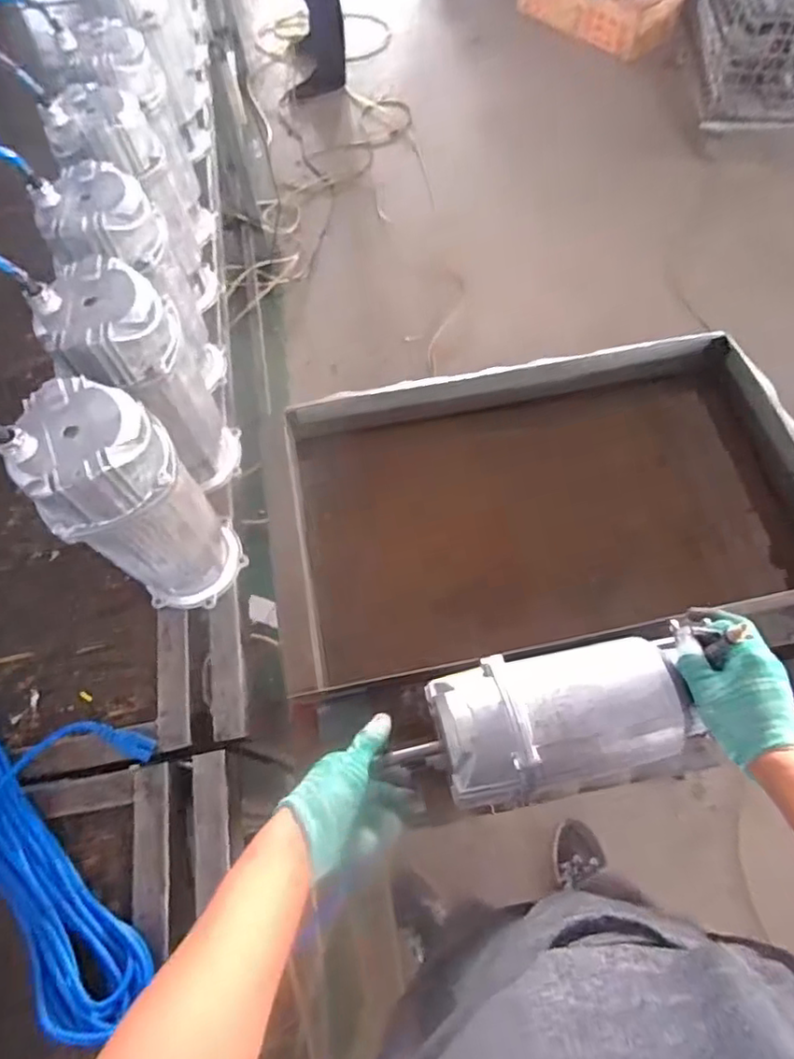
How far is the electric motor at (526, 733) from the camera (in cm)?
61.1
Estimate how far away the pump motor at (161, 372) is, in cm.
70.8
